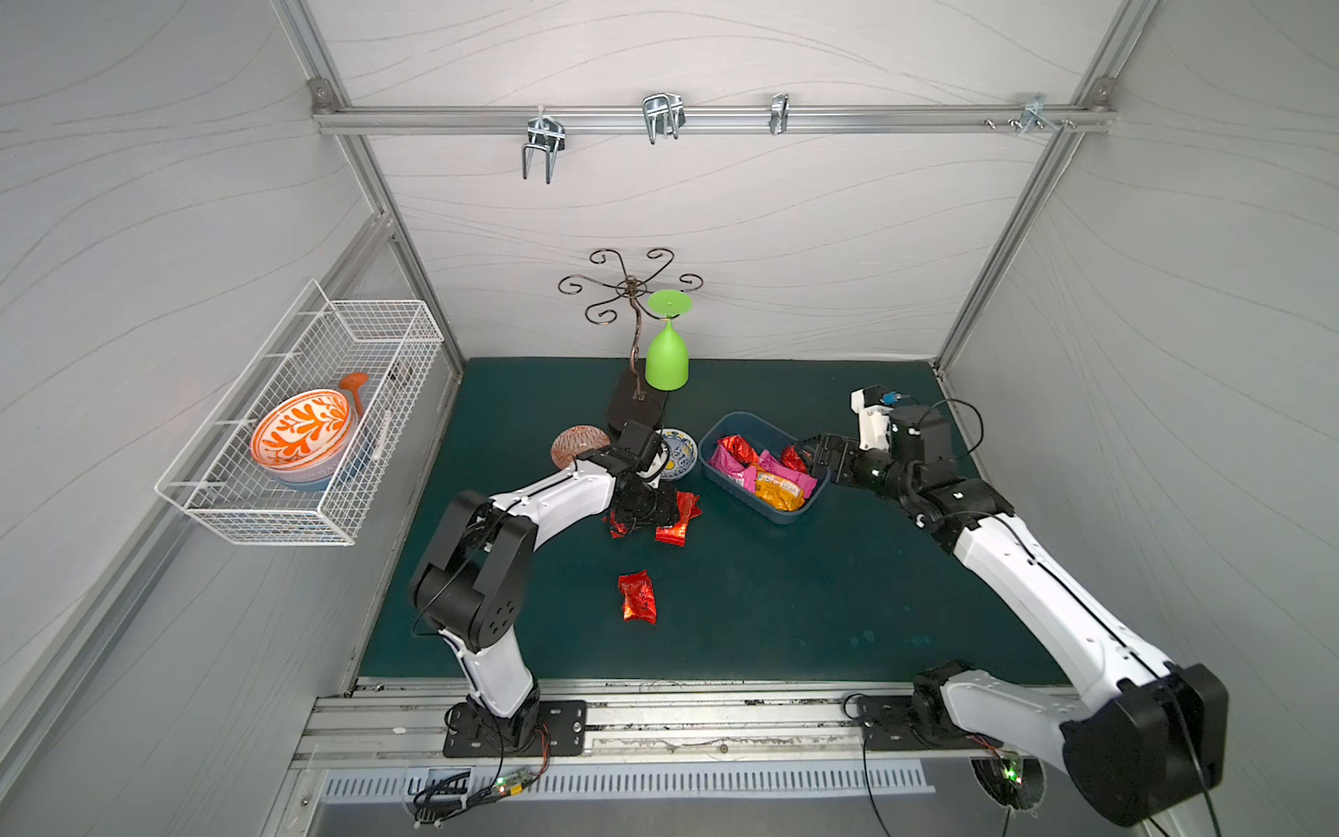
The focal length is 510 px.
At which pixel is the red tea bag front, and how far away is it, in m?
(638, 600), 0.854 m
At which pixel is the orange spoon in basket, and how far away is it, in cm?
(353, 381), 75.3 cm
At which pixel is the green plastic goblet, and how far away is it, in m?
(667, 357), 0.919 m
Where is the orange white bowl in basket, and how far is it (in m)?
(302, 439), 0.651 m
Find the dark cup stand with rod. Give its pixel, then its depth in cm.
(637, 406), 114.0 cm
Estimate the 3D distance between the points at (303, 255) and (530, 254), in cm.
38.8
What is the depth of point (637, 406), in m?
1.141
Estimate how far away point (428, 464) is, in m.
1.118
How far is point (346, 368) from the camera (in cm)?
79.1
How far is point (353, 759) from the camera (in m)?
0.736
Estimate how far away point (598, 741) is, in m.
0.743
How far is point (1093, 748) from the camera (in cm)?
42.2
